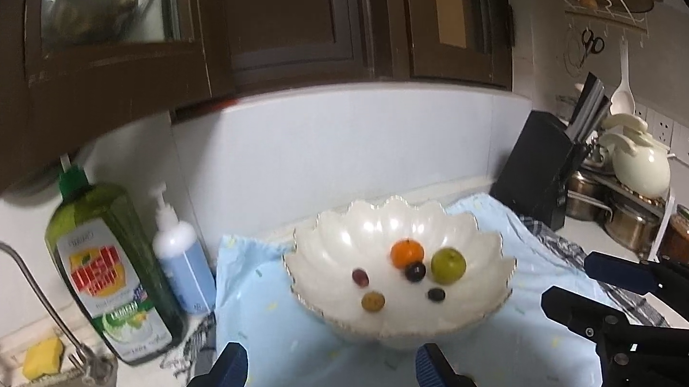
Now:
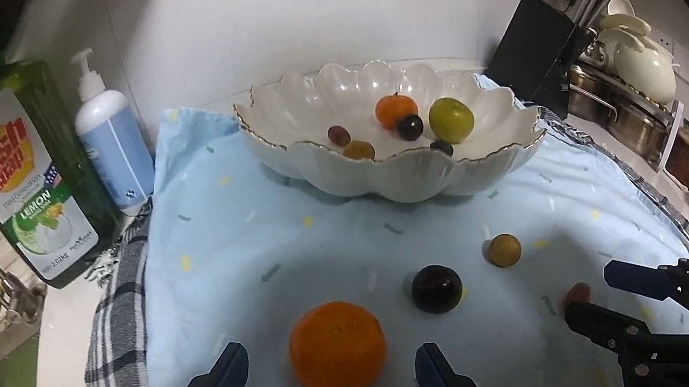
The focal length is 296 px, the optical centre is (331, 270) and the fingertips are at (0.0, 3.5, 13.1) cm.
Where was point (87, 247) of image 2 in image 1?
[162, 344]
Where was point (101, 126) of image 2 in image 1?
[178, 256]
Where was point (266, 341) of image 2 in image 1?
out of view
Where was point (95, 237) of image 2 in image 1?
[170, 337]
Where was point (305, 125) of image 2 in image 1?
[336, 263]
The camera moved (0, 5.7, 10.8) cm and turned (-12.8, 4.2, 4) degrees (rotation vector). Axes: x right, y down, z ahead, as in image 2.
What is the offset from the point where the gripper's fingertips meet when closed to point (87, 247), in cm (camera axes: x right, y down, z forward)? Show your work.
Same point in image 1: (162, 344)
Lens distortion: too large to triangulate
Estimated depth ≈ 20.7 cm
Right of the camera ≈ -22.9 cm
Down from the camera ≈ -2.1 cm
Offset = (right, down, depth) - fingertips = (-22.9, -2.1, 20.7) - (0.0, 3.5, 13.1) = (-22.9, -5.6, 7.6) cm
Would the fingertips close on that exact spot? no
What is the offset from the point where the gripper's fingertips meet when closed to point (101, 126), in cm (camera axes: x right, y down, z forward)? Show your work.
Same point in image 1: (178, 256)
Lens distortion: too large to triangulate
Estimated depth ≈ 17.9 cm
Right of the camera ≈ -20.3 cm
Down from the camera ≈ -12.8 cm
Offset = (right, down, depth) - fingertips = (-20.3, -12.8, 17.9) - (0.0, 3.5, 13.1) = (-20.3, -16.3, 4.8) cm
Would the fingertips close on that exact spot? no
